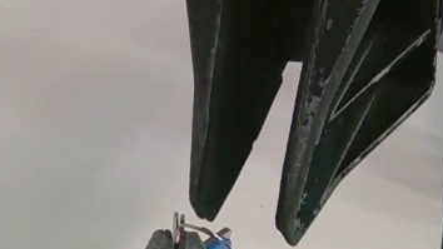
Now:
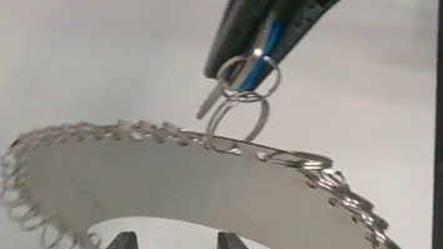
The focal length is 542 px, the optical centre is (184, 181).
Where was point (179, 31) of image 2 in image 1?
hidden
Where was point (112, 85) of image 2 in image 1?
[139, 159]
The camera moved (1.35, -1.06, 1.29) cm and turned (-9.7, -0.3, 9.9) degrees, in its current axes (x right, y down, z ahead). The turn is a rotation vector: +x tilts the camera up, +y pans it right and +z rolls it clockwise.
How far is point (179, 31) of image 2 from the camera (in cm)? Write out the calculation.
Match in image 1: hidden, so can't triangulate
Depth ≈ 46.9 cm
